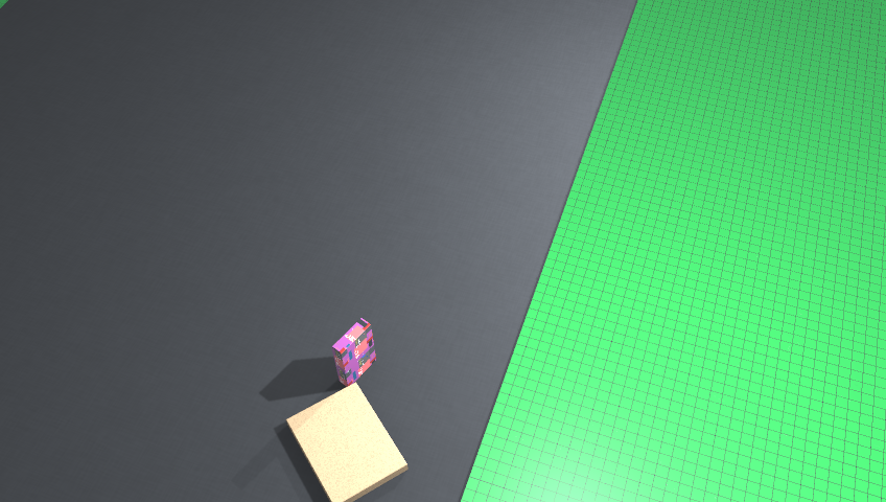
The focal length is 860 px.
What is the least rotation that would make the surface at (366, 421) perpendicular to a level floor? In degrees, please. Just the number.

90

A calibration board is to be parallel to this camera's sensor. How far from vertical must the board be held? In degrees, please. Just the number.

53

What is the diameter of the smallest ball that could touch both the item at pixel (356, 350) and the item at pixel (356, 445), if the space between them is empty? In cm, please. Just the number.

0.5

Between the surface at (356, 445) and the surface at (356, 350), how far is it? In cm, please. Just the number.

11.6

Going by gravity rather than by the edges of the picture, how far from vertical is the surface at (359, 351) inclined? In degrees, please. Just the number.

0

